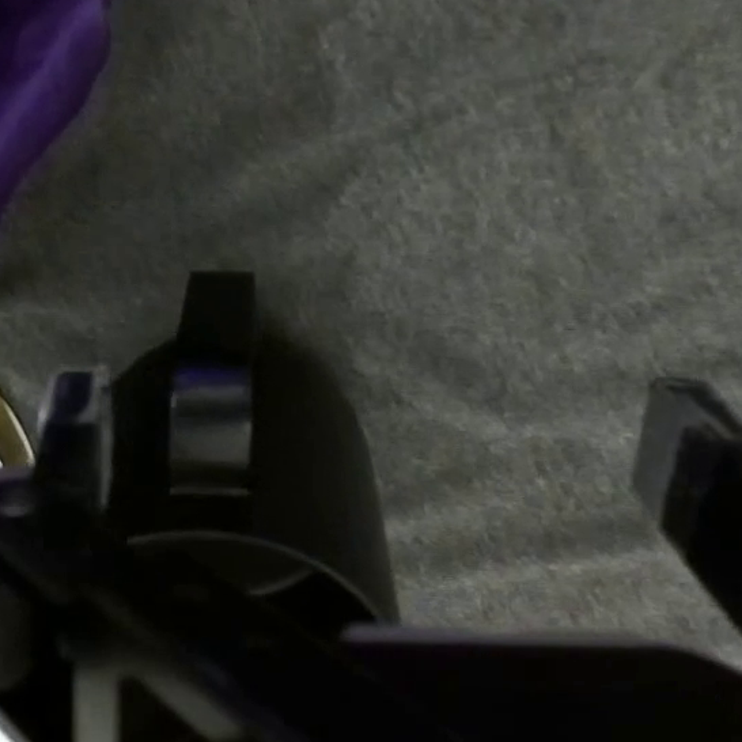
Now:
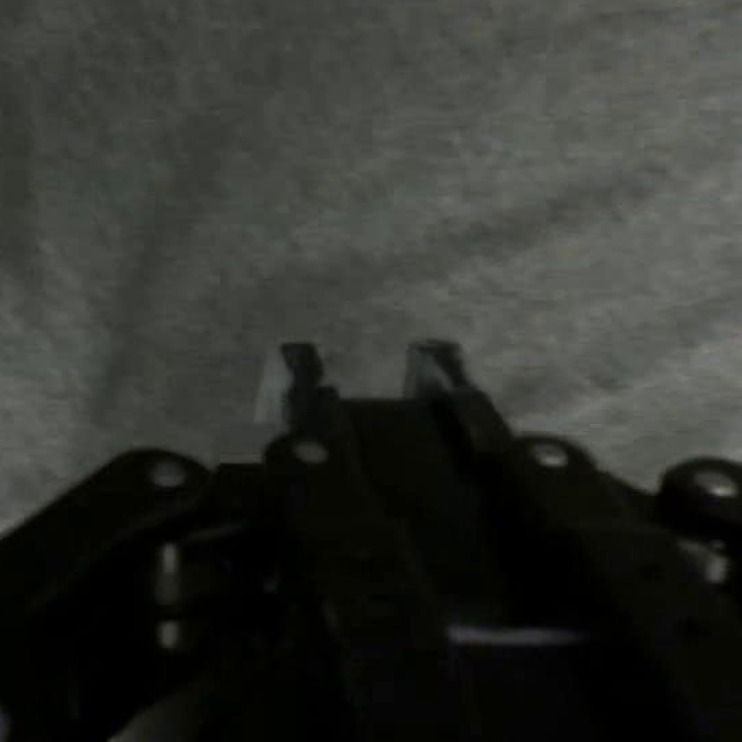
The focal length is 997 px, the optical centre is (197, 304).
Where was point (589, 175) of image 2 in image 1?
out of view
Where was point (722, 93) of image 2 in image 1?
out of view
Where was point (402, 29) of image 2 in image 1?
[673, 192]
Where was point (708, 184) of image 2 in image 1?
out of view
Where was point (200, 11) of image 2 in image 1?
[504, 173]
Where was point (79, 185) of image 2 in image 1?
[390, 302]
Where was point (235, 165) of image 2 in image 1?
[520, 292]
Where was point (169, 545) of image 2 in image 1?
on the gripper
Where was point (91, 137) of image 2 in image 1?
[404, 266]
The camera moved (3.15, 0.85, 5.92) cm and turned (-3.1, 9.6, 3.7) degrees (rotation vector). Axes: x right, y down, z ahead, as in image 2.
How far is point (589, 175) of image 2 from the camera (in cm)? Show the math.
In image 1: out of view, so can't triangulate
Estimated depth ~ 22.7 cm
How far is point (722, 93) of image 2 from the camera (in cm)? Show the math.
In image 1: out of view, so can't triangulate
Estimated depth ~ 22.1 cm
